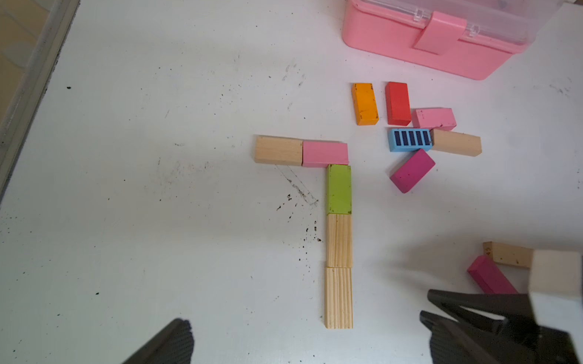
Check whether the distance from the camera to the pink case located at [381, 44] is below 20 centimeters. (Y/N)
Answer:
N.
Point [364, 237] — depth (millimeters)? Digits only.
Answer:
300
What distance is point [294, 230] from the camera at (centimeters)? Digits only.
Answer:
29.8
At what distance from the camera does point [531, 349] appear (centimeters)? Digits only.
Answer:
15.4
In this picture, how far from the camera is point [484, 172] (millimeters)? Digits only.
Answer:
336
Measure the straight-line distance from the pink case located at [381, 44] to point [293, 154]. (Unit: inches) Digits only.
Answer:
8.5
